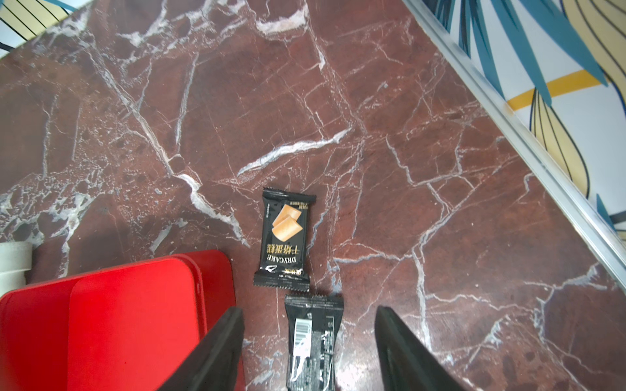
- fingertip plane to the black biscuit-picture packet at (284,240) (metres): 0.107
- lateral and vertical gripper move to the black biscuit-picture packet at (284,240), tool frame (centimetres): left: 2.4 / down: 4.5
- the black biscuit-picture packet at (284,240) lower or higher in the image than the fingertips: higher
